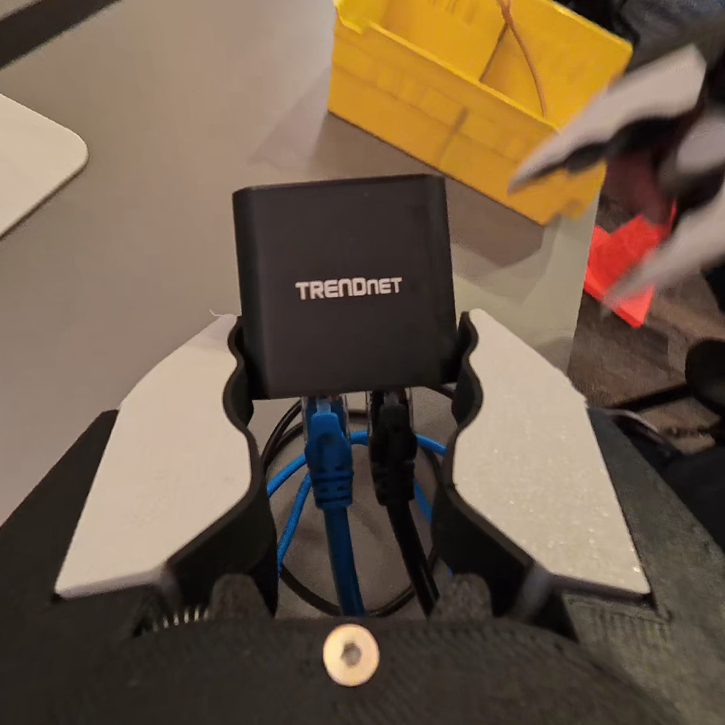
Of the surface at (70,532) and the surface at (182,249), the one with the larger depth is the surface at (182,249).
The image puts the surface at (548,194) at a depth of 0.442 m.
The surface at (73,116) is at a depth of 0.372 m.
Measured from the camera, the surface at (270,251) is 0.102 m away.
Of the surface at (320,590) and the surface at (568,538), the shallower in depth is the surface at (568,538).
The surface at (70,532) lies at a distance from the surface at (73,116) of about 0.443 m.
